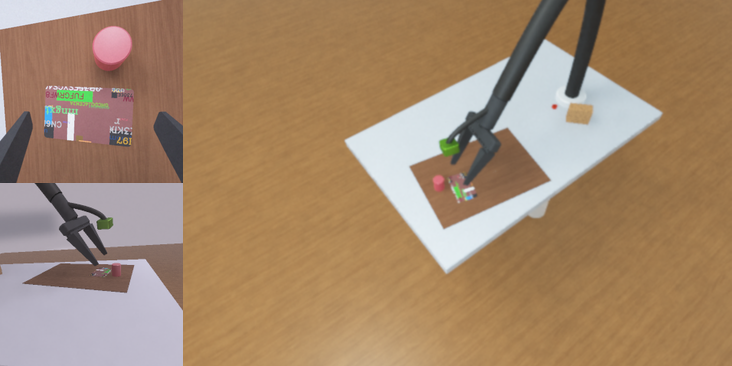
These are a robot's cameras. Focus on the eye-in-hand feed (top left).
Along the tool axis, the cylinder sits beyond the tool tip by 32mm.
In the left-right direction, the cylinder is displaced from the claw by 13mm to the right.
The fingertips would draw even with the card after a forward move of 36mm.
